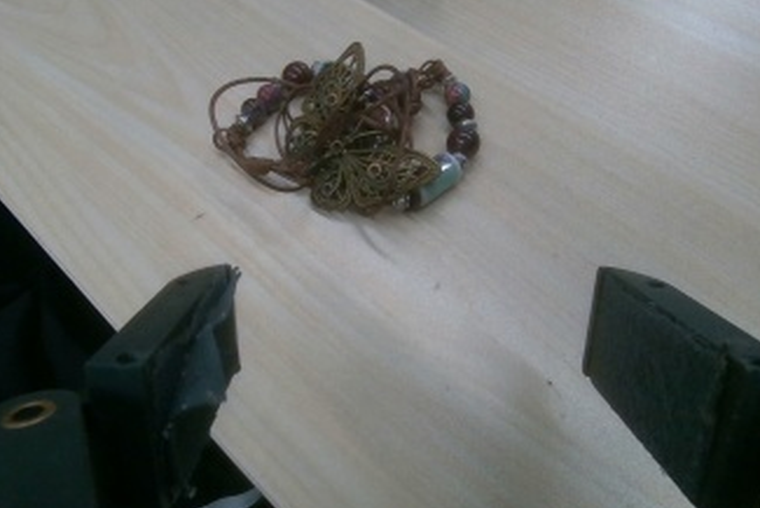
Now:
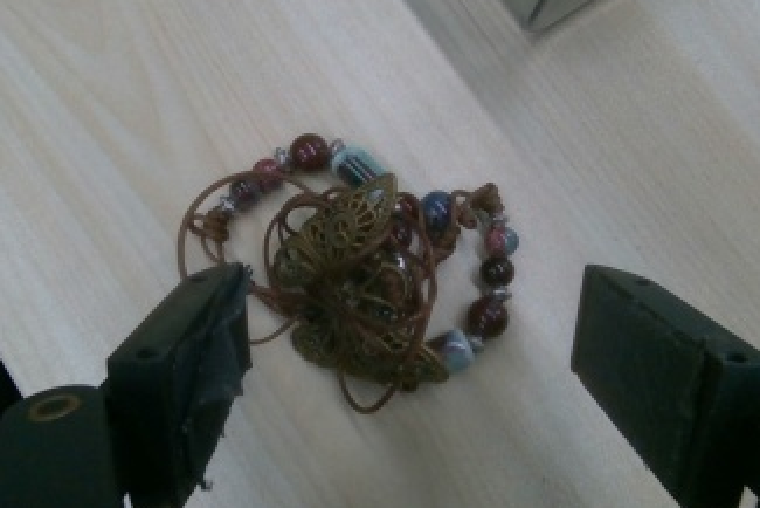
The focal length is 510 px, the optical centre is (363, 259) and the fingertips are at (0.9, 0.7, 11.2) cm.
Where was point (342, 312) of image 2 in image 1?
[345, 153]
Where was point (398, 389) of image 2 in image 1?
[406, 211]
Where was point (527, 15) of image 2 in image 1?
out of view
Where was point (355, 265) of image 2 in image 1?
[346, 116]
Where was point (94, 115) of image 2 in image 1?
[131, 98]
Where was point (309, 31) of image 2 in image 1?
[281, 15]
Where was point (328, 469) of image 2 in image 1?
[363, 293]
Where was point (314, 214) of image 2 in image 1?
[308, 97]
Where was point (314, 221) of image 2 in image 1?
[309, 99]
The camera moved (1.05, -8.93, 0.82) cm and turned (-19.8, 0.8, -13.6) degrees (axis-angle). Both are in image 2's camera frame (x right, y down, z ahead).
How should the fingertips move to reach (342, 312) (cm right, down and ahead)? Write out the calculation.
Match in image 1: (345, 153)
Lens distortion: small
Without the rotation = (345, 153) rotated by (19.8, -0.8, 13.6) degrees = (387, -55)
Parallax in y = -55 − 312 = -367 px
Pixels from centre = -55 − 259 = -314 px
Depth = (focal length × move down − pixels from centre × move ahead) / parallax = (510 × (-8.93) − (-314) × 0.82) / (-367) = (-4554.3 − (-257.48)) / (-367) = -4296.82 / (-367) = 11.7 cm
Right of the camera = (x − centre x) × depth / focal length = (342 − 363) × 11.7 / 510 = -0.5 cm
Down from the camera = (y − centre y) × depth / focal length = (312 − 259) × 11.7 / 510 = 1.2 cm
From the fingertips = (right, down, depth) − fingertips = (-0.5, 1.2, 11.7) − (0.9, 0.7, 11.2) = (-1.4, 0.5, 0.5) cm
Would the fingertips close on that exact spot? yes
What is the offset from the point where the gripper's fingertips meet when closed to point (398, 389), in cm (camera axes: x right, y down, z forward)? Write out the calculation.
Match in image 1: (406, 211)
Lens distortion: small
Without the rotation = (406, 211) rotated by (19.8, -0.8, 13.6) degrees = (436, 34)
Parallax in y = 34 − 389 = -355 px
Pixels from centre = 34 − 259 = -225 px
Depth = (focal length × move down − pixels from centre × move ahead) / parallax = (510 × (-8.93) − (-225) × 0.82) / (-355) = (-4554.3 − (-184.5)) / (-355) = -4369.8 / (-355) = 12.3 cm
Right of the camera = (x − centre x) × depth / focal length = (398 − 363) × 12.3 / 510 = 0.8 cm
Down from the camera = (y − centre y) × depth / focal length = (389 − 259) × 12.3 / 510 = 3.1 cm
From the fingertips = (right, down, depth) − fingertips = (0.8, 3.1, 12.3) − (0.9, 0.7, 11.2) = (-0.1, 2.4, 1.1) cm
Would the fingertips close on that exact spot? no
